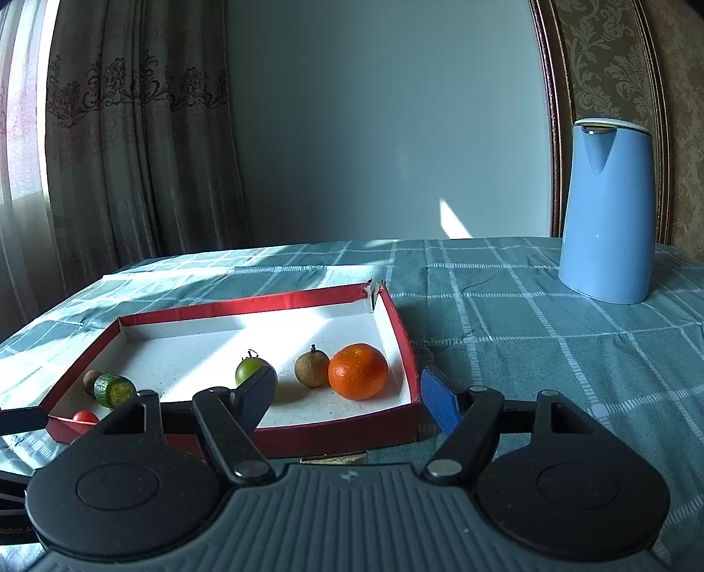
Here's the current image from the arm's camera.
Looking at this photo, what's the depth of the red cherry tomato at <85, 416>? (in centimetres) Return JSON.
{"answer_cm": 18.5}

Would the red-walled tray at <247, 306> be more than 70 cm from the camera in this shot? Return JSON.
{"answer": false}

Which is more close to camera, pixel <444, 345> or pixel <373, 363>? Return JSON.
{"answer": "pixel <373, 363>"}

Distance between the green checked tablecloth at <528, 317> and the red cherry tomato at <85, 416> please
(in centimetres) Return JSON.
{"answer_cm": 43.2}

